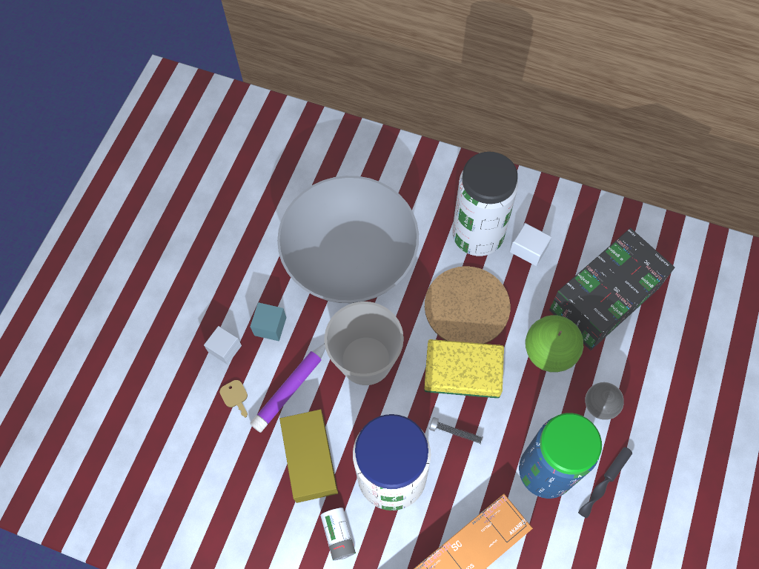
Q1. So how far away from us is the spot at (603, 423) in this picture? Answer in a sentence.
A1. Looking through the camera, the spot at (603, 423) is about 96.1 centimetres away.

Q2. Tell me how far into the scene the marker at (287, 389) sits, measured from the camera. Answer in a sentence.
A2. The distance from the camera to the marker at (287, 389) comes out to 96.6 centimetres.

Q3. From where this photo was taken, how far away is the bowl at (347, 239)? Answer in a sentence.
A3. The depth of the bowl at (347, 239) is 105.6 centimetres.

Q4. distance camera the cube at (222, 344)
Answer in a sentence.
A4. The cube at (222, 344) lies at roughly 97.7 centimetres from the camera.

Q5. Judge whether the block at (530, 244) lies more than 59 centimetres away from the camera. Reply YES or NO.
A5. YES

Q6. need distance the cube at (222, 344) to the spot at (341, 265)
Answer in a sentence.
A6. From the cube at (222, 344) to the spot at (341, 265) it is 17.8 centimetres.

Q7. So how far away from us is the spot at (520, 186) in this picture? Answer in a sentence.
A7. The distance from the camera to the spot at (520, 186) comes out to 108.7 centimetres.

